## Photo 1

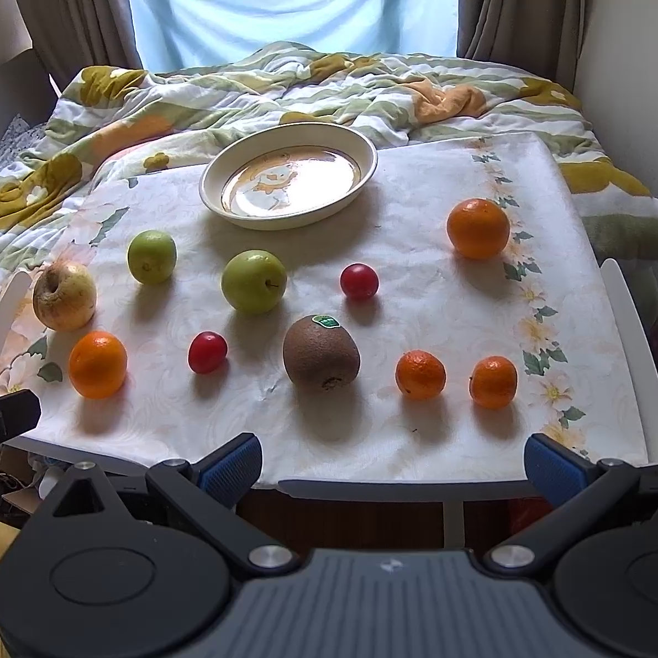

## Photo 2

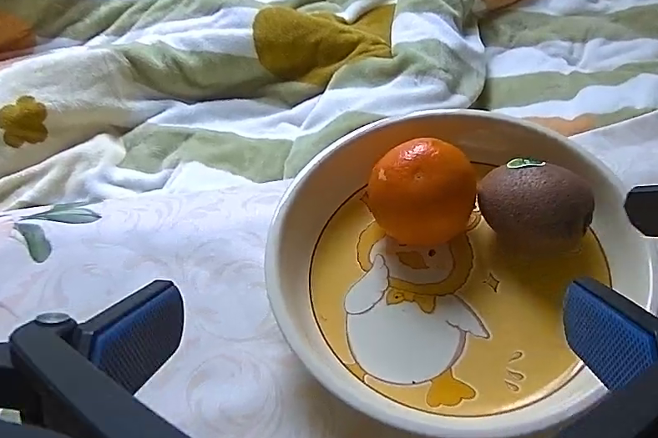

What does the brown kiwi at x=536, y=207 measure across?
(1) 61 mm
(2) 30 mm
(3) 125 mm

1

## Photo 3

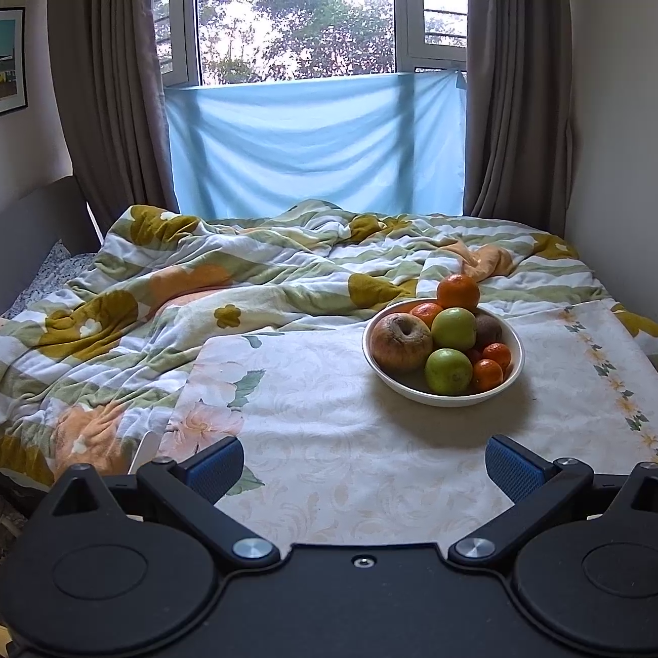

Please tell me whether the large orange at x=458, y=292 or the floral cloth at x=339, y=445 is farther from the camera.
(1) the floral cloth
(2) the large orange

2

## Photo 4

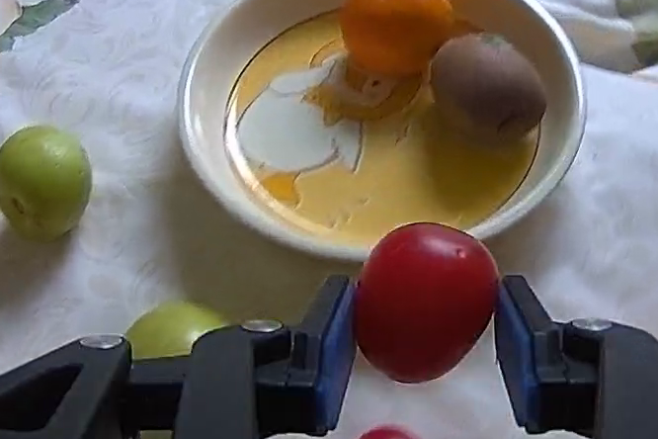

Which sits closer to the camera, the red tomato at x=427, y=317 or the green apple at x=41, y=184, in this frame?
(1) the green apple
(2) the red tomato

2

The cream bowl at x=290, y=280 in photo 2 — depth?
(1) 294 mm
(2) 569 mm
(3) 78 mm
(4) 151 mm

1

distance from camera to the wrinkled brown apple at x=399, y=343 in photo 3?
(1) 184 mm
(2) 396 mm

2

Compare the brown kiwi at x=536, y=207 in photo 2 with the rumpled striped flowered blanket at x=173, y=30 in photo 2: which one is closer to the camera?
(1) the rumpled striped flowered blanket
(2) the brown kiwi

2

